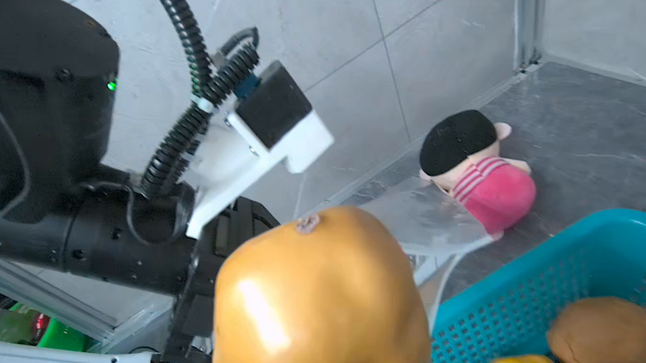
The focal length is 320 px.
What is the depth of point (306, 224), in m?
0.08
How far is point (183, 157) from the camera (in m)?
0.16
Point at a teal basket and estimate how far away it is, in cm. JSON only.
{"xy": [619, 254], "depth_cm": 28.8}
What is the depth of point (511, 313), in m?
0.31
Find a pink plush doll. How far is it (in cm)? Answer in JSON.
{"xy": [486, 180], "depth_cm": 41.9}
